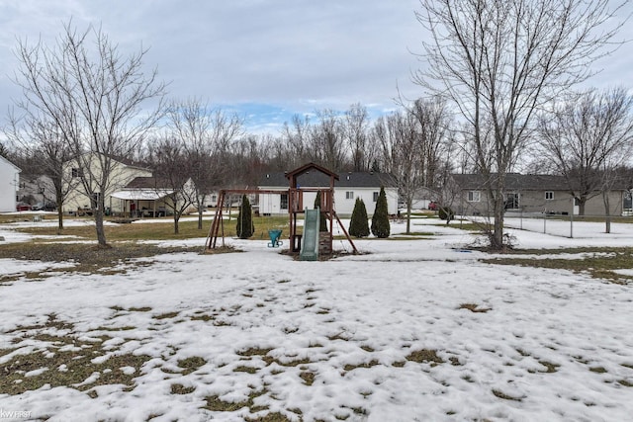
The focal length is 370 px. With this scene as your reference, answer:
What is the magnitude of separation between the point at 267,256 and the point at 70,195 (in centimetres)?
3858

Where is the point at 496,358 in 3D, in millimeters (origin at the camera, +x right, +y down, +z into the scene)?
(1806, 1483, 3730)

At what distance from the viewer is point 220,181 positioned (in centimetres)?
2341

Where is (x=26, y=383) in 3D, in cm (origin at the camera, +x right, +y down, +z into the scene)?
(-257, 153, 328)

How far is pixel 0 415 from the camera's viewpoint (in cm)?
276

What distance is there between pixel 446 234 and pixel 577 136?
17887 mm

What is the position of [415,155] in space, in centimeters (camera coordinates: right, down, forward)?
(581, -324, 2166)

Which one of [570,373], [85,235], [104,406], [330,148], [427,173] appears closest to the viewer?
[104,406]

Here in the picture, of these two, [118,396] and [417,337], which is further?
[417,337]

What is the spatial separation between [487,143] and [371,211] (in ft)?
79.7

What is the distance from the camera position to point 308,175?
37812mm

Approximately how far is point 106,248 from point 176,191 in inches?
320

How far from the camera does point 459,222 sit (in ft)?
95.0

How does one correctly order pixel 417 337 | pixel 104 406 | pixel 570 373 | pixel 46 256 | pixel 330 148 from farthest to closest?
pixel 330 148, pixel 46 256, pixel 417 337, pixel 570 373, pixel 104 406

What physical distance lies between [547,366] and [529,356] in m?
0.23

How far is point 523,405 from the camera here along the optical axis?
2857 millimetres

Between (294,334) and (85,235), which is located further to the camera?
(85,235)

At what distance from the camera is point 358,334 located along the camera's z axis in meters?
4.44

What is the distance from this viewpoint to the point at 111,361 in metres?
3.79

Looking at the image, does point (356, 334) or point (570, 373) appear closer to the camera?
point (570, 373)

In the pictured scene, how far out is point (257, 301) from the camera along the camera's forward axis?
589cm

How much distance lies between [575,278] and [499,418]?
6130 millimetres

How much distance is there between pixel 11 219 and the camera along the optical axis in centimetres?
2872
